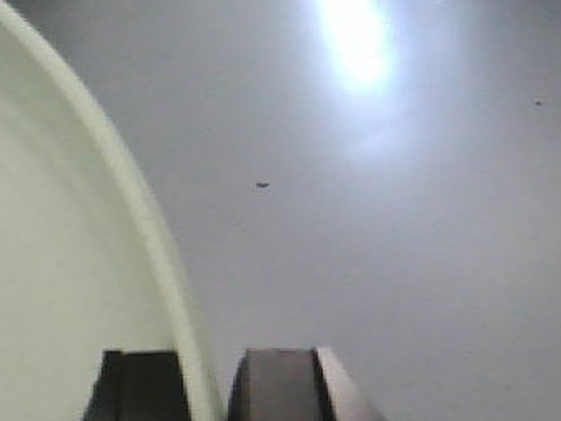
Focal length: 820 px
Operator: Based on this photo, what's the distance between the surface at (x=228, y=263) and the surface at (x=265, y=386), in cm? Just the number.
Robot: 176
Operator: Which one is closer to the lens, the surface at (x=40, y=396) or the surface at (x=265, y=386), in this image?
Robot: surface at (x=265, y=386)
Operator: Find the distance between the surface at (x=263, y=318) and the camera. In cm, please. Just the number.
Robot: 167
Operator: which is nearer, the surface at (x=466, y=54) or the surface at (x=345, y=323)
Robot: surface at (x=345, y=323)
